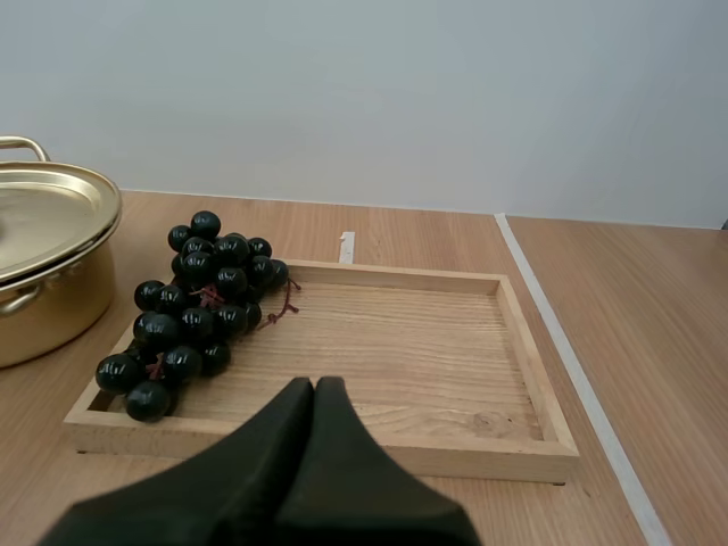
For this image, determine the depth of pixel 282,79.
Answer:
0.412 metres.
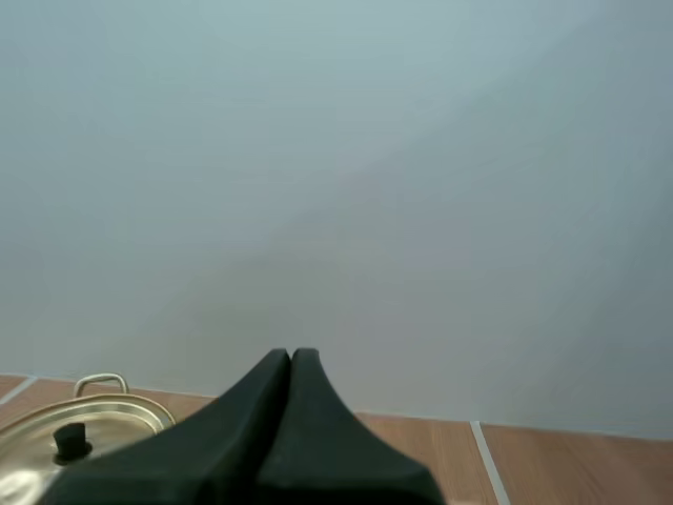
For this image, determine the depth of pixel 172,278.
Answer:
0.512 metres.
